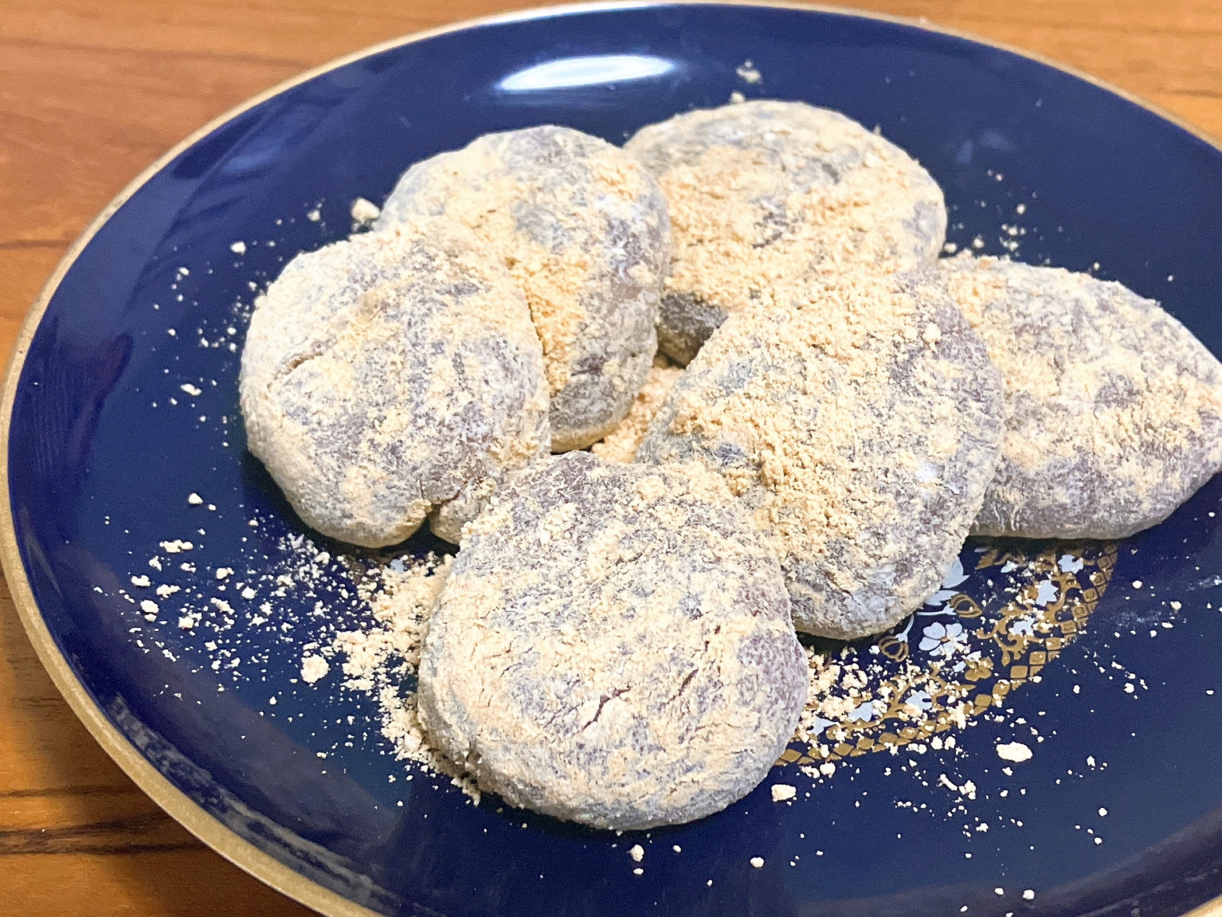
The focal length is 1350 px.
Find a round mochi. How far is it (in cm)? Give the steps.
Position in the image: (612, 647)
Endpoints: (447, 581), (795, 720)
Size in pixels = √((795 − 447)² + (720 − 581)²) = 375 px
Physical size ≈ 5.7 cm
Distance = focal length × physical size ÷ size in pixels = 1350 × 5.7 ÷ 375 = 20.5 cm
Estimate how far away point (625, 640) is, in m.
0.205
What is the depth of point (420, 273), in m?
0.235
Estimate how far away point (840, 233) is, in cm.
25.8
